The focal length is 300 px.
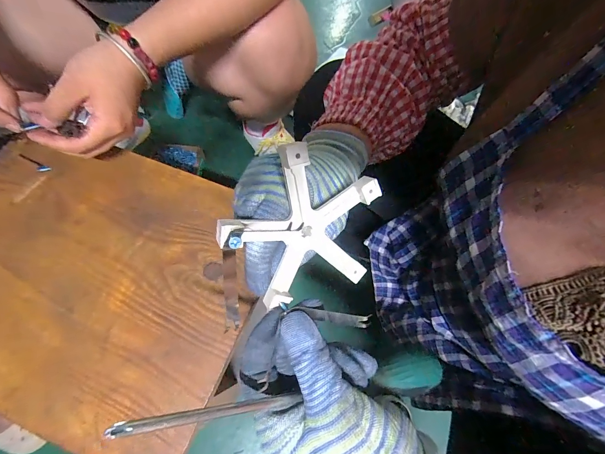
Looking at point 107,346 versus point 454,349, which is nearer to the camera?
point 107,346

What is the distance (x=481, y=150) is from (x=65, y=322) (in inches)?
17.10

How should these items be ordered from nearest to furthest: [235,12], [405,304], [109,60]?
[109,60] → [235,12] → [405,304]

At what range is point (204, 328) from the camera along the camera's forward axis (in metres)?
0.31

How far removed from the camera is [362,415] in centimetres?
16.5

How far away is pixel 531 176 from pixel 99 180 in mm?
451

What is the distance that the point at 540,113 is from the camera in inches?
8.41

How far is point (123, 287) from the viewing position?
0.32 meters

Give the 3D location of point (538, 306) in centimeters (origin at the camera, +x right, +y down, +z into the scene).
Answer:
(16.2, 5.5, 20.6)

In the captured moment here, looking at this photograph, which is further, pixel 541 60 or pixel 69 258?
pixel 69 258

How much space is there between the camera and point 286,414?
0.18 m

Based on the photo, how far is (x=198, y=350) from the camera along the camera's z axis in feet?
0.99

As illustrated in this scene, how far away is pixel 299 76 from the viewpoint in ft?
1.59

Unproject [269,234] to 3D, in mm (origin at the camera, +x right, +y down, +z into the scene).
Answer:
(-21, 5, 191)

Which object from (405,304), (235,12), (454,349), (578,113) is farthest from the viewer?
(405,304)

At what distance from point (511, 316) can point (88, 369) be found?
37.3 cm

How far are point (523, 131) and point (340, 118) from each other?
14.2 cm

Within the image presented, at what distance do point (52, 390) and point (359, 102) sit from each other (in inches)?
15.67

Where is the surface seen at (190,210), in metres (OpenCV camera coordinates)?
(-0.135, -0.020, 0.362)

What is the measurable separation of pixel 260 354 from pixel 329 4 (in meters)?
1.38

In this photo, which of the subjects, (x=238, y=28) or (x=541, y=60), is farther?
(x=238, y=28)

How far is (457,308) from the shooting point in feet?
1.20

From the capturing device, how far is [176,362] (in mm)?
298
